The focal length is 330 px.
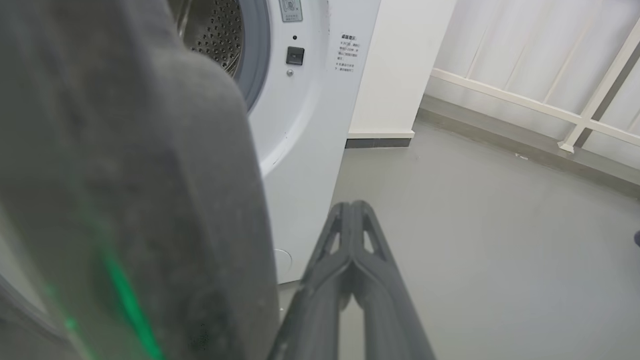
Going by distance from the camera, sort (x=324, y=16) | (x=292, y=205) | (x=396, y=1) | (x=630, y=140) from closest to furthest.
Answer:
(x=324, y=16) → (x=292, y=205) → (x=396, y=1) → (x=630, y=140)

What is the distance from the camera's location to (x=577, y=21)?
1239 mm

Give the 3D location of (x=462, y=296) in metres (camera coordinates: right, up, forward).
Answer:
(0.349, -0.287, 0.765)

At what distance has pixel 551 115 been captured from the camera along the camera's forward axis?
4.763ft

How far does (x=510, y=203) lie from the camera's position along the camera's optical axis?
1.15 metres

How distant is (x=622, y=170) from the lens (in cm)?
136.8

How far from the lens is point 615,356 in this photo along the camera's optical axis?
0.67 meters

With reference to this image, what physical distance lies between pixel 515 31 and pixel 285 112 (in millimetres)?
1421

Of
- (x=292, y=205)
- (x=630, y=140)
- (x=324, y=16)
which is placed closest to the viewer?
(x=324, y=16)

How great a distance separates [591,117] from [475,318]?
1218 mm

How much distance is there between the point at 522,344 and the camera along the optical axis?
2.194 feet

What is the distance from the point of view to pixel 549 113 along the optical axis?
1.42m

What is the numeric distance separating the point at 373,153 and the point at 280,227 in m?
0.78

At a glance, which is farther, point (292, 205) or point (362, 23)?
point (292, 205)

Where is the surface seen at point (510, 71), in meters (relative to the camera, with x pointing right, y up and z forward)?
(0.902, 0.521, 1.483)

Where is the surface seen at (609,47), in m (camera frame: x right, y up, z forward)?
(1.184, 0.550, 1.212)

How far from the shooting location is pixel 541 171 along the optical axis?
55.62 inches

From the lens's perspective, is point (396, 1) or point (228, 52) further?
point (396, 1)

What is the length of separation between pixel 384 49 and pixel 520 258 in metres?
0.81

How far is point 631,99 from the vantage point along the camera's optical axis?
1.24m

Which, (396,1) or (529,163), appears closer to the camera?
(396,1)

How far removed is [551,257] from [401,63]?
0.83 m

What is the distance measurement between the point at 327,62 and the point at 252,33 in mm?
99
